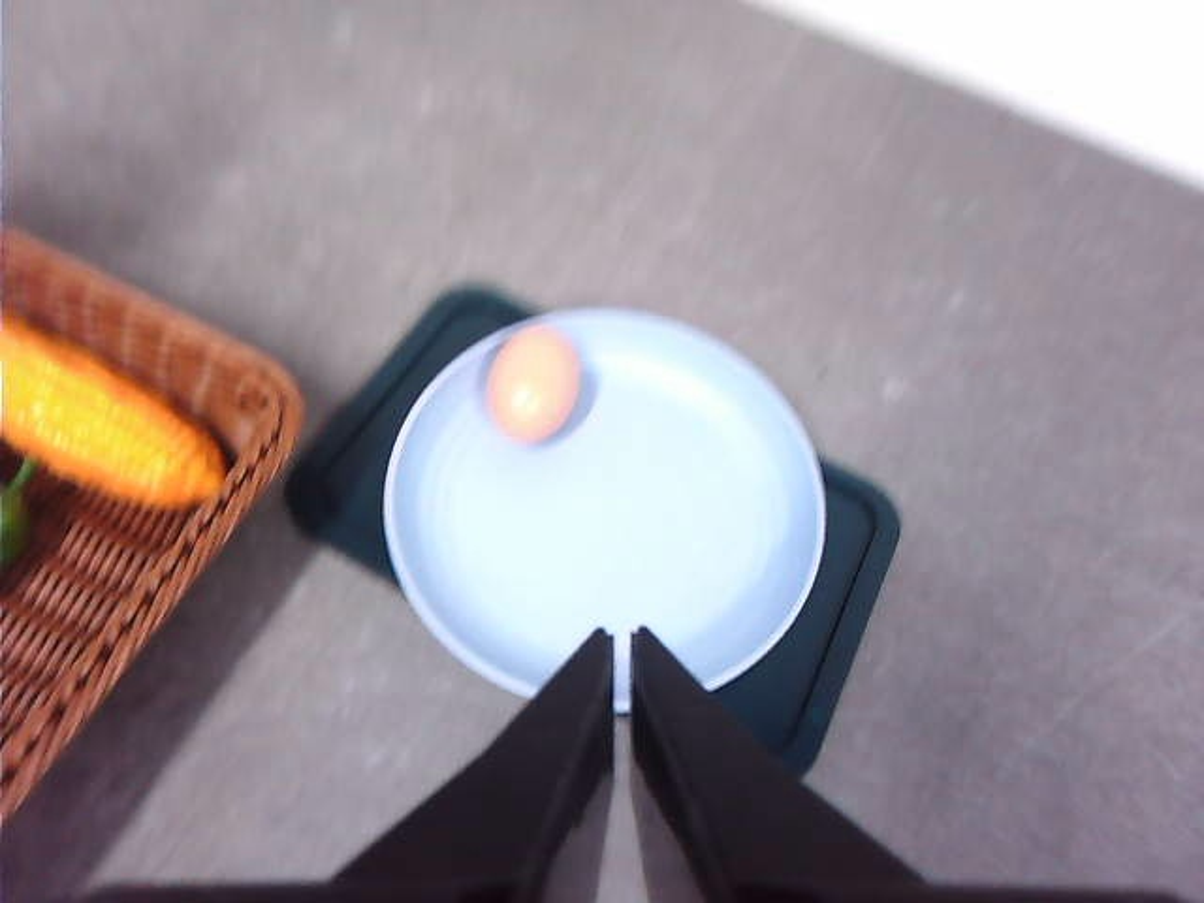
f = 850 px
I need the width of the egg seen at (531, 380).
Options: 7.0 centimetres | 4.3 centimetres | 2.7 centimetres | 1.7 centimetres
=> 4.3 centimetres
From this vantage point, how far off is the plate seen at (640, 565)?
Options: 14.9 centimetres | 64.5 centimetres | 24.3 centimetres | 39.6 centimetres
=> 39.6 centimetres
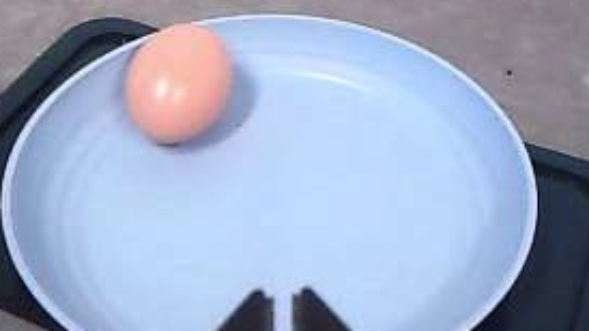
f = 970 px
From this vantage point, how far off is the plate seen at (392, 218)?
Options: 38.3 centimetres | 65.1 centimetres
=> 38.3 centimetres
